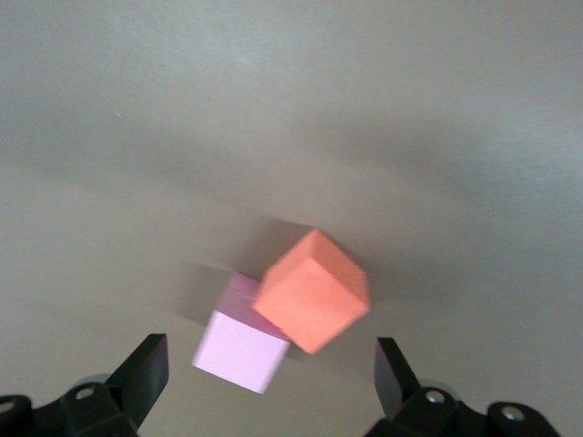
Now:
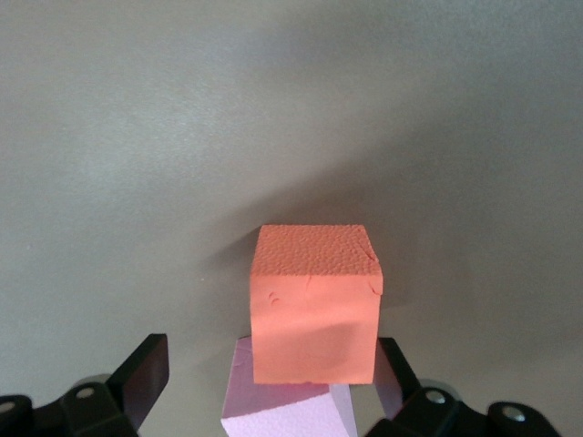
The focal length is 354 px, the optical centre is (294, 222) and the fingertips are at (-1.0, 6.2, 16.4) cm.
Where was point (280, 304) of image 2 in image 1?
[310, 282]
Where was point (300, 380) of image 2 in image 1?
[278, 324]
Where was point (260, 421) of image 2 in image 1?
[236, 328]
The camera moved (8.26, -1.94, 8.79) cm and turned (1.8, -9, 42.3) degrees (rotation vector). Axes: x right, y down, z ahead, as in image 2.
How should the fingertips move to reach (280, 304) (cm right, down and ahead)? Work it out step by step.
Match in image 1: (310, 282)
Lens distortion: small
With the camera's turn undone = (310, 282) rotated by (-1.8, 9, -42.3) degrees = (404, 247)
Parallax in x = 404 - 280 = 124 px
Pixels from centre = 404 - 294 = 110 px
Depth = (focal length * move right - pixels from centre * move ahead) / parallax = (354 * 8.26 - 110 * 8.79) / 124 = (2924.04 - 966.9) / 124 = 1957.14 / 124 = 15.8 cm
Right of the camera = (x - centre x) * depth / focal length = (280 - 294) * 15.8 / 354 = -0.6 cm
Down from the camera = (y - centre y) * depth / focal length = (304 - 222) * 15.8 / 354 = 3.7 cm
Offset = (right, down, depth) - fingertips = (-0.6, 3.7, 15.8) - (-1.0, 6.2, 16.4) = (0.4, -2.5, -0.6) cm
Would closing now pinch that exact spot? no
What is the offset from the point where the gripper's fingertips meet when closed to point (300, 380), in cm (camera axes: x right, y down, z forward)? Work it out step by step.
Match in image 1: (278, 324)
Lens distortion: small
With the camera's turn undone = (278, 324) rotated by (-1.8, 9, -42.3) degrees = (408, 301)
Parallax in x = 408 - 300 = 108 px
Pixels from centre = 408 - 294 = 114 px
Depth = (focal length * move right - pixels from centre * move ahead) / parallax = (354 * 8.26 - 114 * 8.79) / 108 = (2924.04 - 1002.06) / 108 = 1921.98 / 108 = 17.8 cm
Right of the camera = (x - centre x) * depth / focal length = (300 - 294) * 17.8 / 354 = 0.3 cm
Down from the camera = (y - centre y) * depth / focal length = (380 - 222) * 17.8 / 354 = 7.9 cm
Offset = (right, down, depth) - fingertips = (0.3, 7.9, 17.8) - (-1.0, 6.2, 16.4) = (1.3, 1.7, 1.4) cm
Would closing now pinch that exact spot? no
